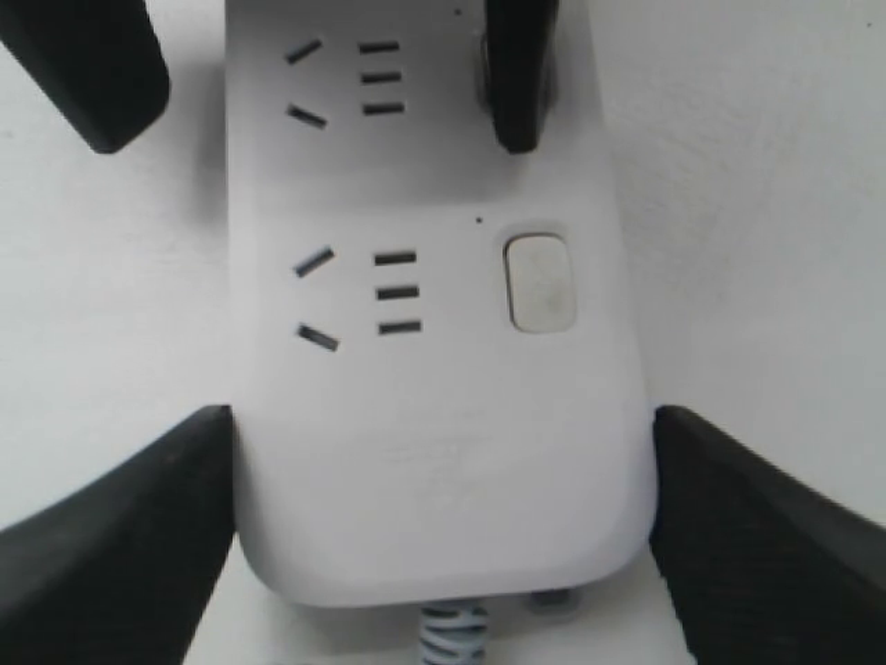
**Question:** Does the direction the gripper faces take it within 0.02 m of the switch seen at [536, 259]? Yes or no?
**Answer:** No.

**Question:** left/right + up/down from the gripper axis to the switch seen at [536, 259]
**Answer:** Right: 0.014 m, up: 0.038 m.

